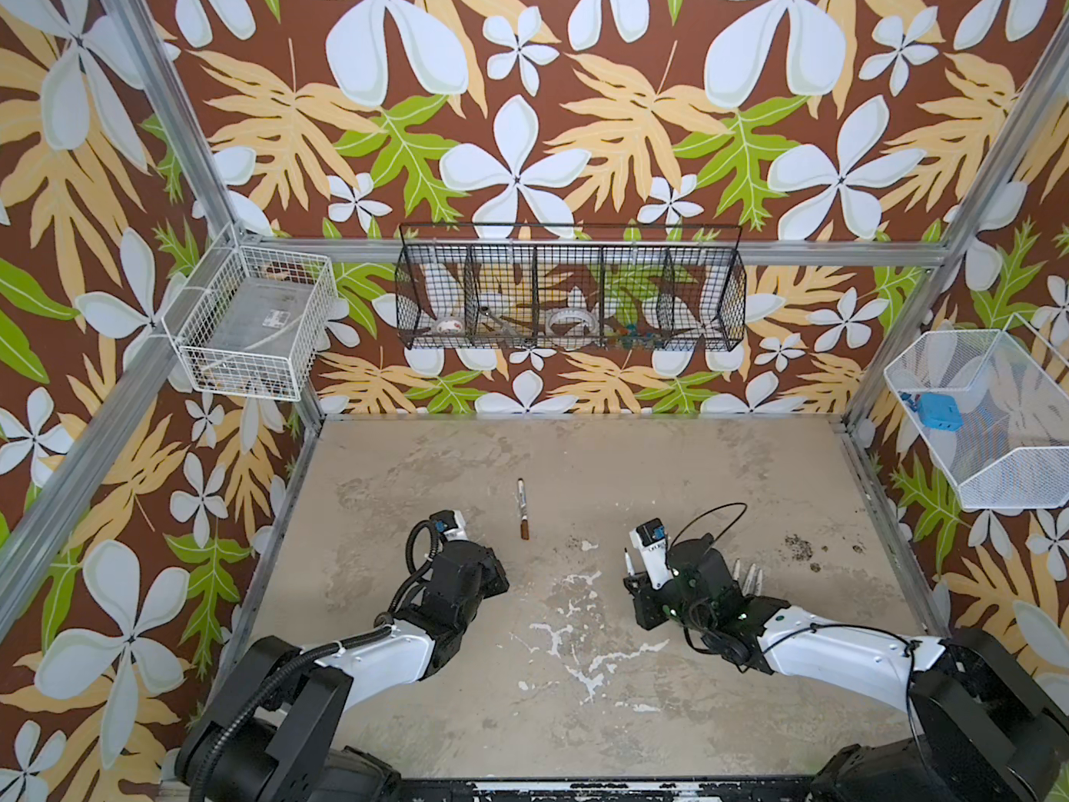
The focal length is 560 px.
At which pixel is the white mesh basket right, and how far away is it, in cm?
(1032, 434), 78.7 cm
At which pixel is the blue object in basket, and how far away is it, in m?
(938, 410), 0.873 m
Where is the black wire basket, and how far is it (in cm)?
(537, 285), 98.3 cm
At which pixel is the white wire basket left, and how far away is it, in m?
(253, 324), 0.869 m
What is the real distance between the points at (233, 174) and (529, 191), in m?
0.454
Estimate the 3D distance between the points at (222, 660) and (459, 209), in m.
0.836
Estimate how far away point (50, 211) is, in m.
0.605
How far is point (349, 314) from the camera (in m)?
1.063
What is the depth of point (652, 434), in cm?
121.5
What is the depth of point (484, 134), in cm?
81.7
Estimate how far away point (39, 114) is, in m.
0.599
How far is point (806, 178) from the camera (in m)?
0.870
